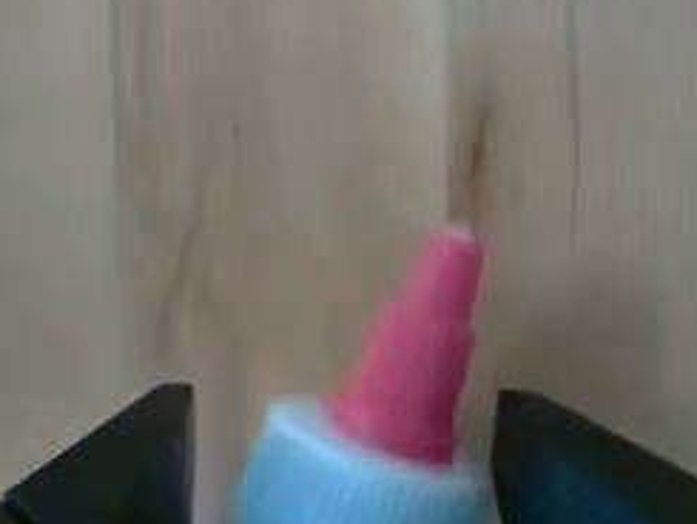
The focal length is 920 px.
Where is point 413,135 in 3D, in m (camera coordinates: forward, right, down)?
(0.119, 0.008, -0.016)

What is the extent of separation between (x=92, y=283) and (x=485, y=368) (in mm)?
52

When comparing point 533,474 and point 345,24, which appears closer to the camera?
point 533,474

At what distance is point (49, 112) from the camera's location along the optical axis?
0.118 m

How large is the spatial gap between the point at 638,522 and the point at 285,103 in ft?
0.221

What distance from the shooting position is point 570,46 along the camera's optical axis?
4.69 inches

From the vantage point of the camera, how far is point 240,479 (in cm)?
12.1

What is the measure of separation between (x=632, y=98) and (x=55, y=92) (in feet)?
0.243

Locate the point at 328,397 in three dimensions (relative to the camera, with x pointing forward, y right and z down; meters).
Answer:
(0.120, -0.003, 0.018)

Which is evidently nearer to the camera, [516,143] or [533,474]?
[533,474]

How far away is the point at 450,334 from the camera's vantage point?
11.1cm

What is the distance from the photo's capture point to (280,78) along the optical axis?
0.119 metres

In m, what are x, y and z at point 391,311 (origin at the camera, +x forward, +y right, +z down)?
(0.115, 0.005, 0.006)

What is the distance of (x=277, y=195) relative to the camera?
119mm

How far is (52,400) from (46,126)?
36 millimetres

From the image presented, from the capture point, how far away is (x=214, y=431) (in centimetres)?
12.1

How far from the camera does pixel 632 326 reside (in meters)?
0.121

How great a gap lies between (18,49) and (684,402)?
0.098 m

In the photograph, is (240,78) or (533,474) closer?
(533,474)

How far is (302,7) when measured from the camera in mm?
118
